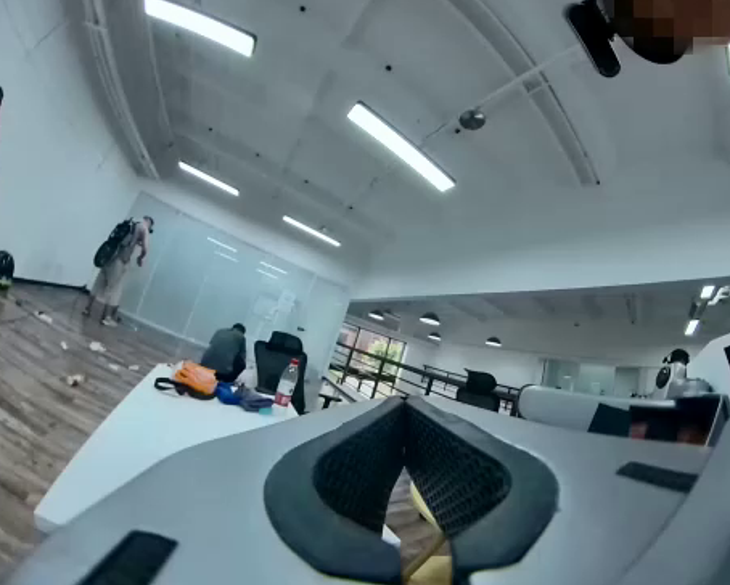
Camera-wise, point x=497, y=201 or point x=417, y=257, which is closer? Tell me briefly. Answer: Point x=497, y=201 is the nearer one.
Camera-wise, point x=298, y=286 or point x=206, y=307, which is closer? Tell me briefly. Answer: Point x=206, y=307 is the nearer one.
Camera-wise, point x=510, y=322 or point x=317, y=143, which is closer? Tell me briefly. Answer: Point x=317, y=143 is the nearer one.
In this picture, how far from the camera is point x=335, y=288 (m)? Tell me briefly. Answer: I'd estimate 5.93 m.
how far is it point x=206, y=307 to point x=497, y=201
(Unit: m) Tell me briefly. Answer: It's about 5.58 m.
